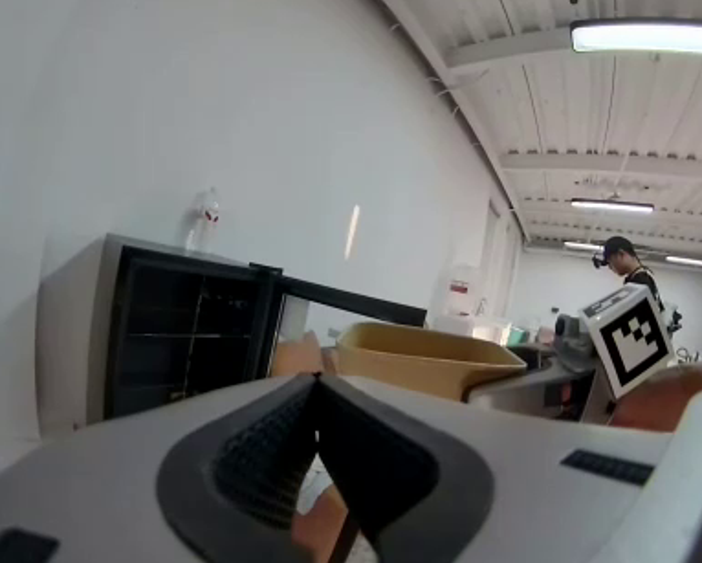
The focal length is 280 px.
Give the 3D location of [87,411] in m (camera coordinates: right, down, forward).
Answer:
(-0.828, 0.466, 0.636)

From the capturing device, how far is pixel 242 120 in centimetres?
85.3

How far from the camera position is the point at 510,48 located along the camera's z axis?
1.421 m

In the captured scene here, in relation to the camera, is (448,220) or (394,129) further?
(448,220)

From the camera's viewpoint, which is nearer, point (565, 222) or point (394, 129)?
point (394, 129)

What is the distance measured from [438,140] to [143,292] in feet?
7.727

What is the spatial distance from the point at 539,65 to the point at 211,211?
8.392ft

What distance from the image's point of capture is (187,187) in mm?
771

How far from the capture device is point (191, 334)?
792mm

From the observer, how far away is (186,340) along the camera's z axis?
0.820m

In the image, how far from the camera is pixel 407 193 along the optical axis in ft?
6.112

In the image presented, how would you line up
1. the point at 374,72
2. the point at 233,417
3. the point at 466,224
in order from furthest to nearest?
1. the point at 466,224
2. the point at 374,72
3. the point at 233,417

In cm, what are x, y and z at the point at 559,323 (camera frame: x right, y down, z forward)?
(21.3, 4.8, 25.7)

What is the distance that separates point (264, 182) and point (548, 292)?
21.102 feet

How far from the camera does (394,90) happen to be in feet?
5.080

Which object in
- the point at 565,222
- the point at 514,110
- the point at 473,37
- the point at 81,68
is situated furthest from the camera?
the point at 565,222

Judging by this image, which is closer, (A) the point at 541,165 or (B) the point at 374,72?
(B) the point at 374,72

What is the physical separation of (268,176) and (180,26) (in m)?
0.642

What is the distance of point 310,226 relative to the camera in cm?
124.1

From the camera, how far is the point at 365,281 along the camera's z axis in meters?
1.670

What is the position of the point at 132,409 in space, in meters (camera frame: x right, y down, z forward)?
(-0.682, 0.445, 0.709)

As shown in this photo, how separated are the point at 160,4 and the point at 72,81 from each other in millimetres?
397

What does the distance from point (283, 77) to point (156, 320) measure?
104.3 cm
